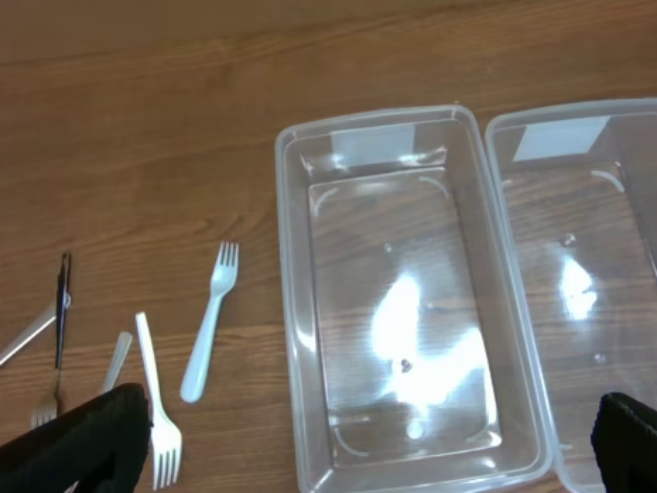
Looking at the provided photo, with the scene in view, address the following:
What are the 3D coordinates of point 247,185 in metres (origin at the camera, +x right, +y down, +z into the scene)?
(-0.088, -0.068, 0.525)

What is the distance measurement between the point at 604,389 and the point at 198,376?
1.271 ft

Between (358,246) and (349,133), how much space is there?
0.389ft

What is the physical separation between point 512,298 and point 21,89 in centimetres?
63.5

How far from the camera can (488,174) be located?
1.276ft

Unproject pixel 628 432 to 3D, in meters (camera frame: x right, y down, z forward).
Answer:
(0.055, 0.034, 0.078)

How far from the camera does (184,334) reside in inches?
18.83

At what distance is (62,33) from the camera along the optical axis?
0.59 m

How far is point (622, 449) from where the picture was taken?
0.08 m

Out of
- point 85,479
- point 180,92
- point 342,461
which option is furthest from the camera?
point 180,92

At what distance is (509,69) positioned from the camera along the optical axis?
0.53m

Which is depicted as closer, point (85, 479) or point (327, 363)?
point (85, 479)

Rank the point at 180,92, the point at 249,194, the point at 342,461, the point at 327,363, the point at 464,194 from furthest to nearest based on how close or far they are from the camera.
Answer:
the point at 180,92 > the point at 249,194 > the point at 464,194 > the point at 327,363 > the point at 342,461

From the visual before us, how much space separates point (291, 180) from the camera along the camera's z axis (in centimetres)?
43.8

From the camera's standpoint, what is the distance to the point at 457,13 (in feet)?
1.87

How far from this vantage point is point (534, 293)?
1.454 feet

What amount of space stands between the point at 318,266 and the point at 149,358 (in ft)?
0.63

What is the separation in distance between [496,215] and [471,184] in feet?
0.24

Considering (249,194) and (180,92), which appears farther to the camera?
(180,92)

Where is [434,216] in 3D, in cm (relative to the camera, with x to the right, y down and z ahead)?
(11.4, -3.2, 48.5)

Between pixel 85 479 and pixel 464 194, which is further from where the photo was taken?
pixel 464 194

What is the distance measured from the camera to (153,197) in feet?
1.76

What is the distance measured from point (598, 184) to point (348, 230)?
277mm
